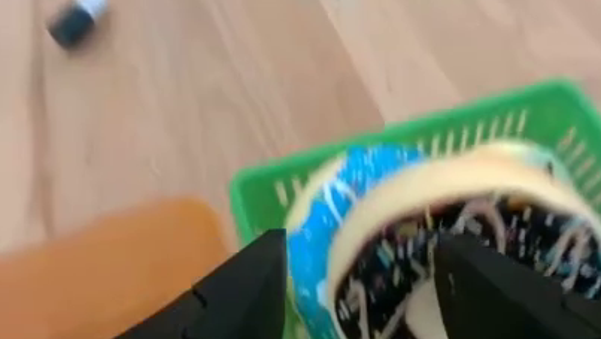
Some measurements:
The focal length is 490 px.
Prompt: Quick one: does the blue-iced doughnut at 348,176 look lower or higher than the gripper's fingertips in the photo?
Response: higher

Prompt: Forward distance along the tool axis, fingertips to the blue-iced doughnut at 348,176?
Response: 6.9 cm

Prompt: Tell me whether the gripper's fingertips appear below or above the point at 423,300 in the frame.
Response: above

